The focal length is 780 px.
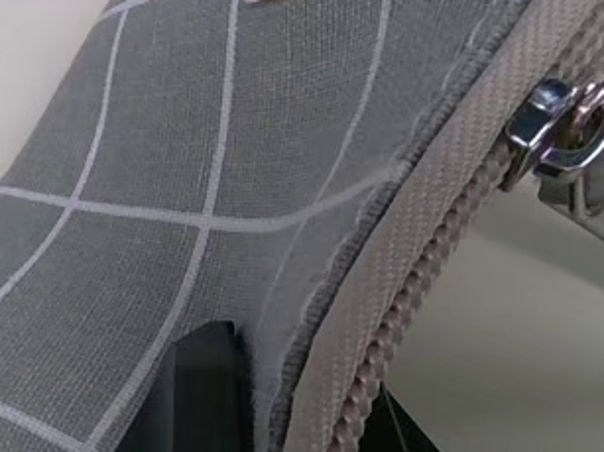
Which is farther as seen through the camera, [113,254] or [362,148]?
[113,254]

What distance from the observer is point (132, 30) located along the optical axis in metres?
0.150

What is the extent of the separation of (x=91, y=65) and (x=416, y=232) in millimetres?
107

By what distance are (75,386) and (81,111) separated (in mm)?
63

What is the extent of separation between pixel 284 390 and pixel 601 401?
60mm

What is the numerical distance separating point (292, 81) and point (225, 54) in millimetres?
19

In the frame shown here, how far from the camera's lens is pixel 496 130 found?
0.073 meters

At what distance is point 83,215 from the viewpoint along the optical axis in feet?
0.439

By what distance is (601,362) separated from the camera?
0.114 metres

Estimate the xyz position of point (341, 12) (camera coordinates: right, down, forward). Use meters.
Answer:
(0.005, -0.028, 0.106)

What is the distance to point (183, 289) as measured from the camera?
0.365 feet

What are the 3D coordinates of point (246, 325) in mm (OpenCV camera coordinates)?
(-7, 12, 91)

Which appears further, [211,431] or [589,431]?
[589,431]

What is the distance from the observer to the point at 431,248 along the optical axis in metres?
0.071

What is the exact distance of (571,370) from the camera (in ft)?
0.373

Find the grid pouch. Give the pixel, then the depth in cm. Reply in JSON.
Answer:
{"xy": [241, 169], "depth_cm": 11.3}

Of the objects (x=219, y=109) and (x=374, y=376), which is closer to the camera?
(x=374, y=376)

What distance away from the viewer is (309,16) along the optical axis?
0.112 meters
